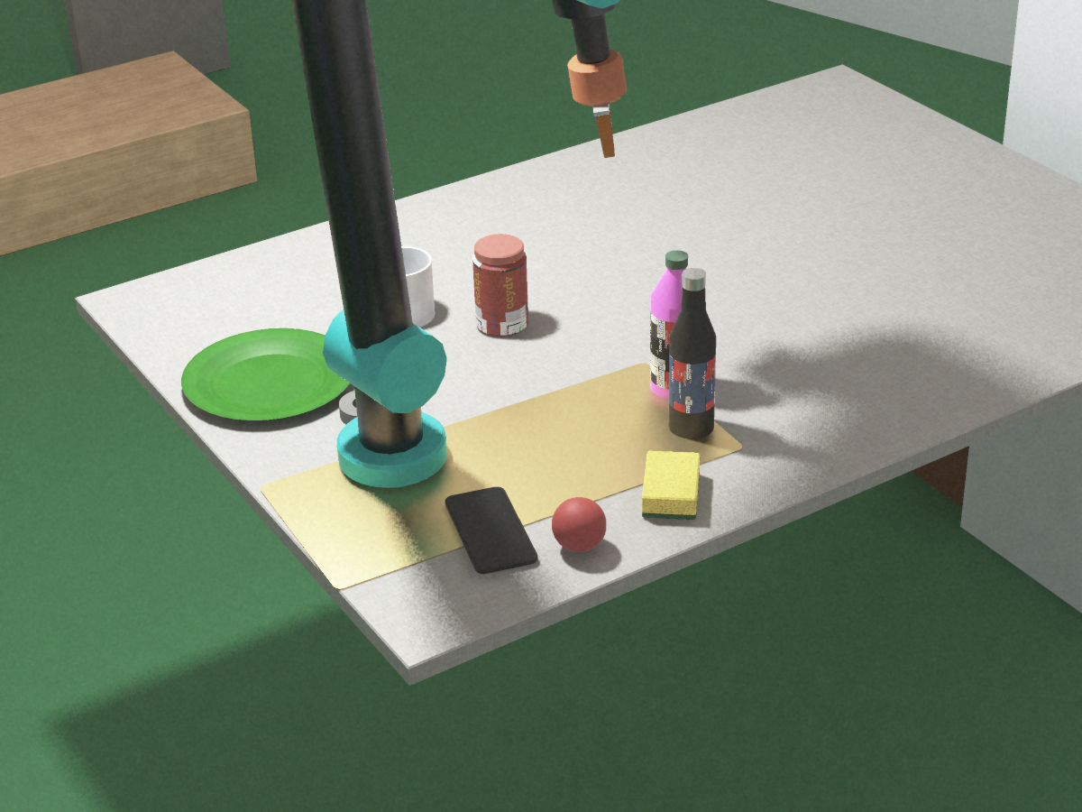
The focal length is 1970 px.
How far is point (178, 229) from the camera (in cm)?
505.1
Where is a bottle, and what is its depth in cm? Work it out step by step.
Location: (692, 362)
Edges: (669, 353), (715, 354)
Span in the image = √((715 − 669)² + (354 − 353)²) = 46 px
Real span ≈ 5.9 cm
Distance from the camera = focal length × real span / span in the image = 1970 × 5.9 / 46 = 252.7 cm
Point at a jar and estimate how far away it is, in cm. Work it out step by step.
Location: (500, 285)
Edges: (498, 233), (502, 335)
Span in the image = √((502 − 498)² + (335 − 233)²) = 102 px
Real span ≈ 14.5 cm
Distance from the camera = focal length × real span / span in the image = 1970 × 14.5 / 102 = 280.0 cm
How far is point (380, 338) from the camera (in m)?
2.41
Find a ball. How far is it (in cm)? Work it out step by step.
Location: (579, 524)
Edges: (552, 524), (606, 524)
Span in the image = 606 − 552 = 54 px
Real span ≈ 6.5 cm
Distance from the camera = focal length × real span / span in the image = 1970 × 6.5 / 54 = 237.1 cm
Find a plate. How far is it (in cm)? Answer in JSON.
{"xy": [261, 375], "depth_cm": 273.7}
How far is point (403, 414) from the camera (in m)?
2.48
